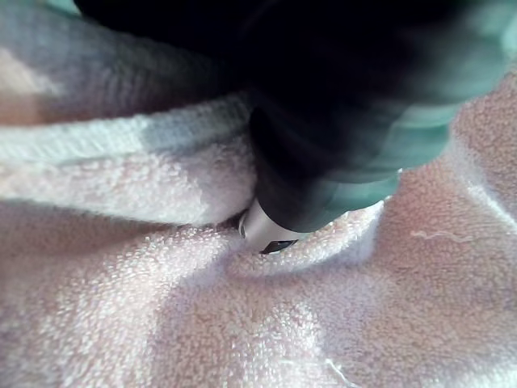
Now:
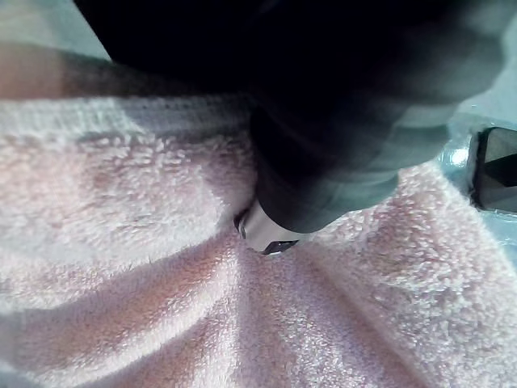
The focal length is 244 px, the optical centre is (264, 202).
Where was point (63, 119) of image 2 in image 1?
moved
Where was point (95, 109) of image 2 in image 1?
moved
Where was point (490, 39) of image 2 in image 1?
on the gripper
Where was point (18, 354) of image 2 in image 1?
out of view
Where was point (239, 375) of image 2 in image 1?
out of view
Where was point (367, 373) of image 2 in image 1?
out of view
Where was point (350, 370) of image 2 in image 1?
out of view
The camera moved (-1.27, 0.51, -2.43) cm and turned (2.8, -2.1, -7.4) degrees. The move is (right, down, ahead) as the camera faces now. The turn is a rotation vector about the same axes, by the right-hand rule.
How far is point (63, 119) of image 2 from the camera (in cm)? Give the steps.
In image 1: it moved, so can't triangulate
Estimated depth ≈ 9.0 cm
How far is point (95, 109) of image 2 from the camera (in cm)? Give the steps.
In image 1: it moved, so can't triangulate
Estimated depth ≈ 9.0 cm
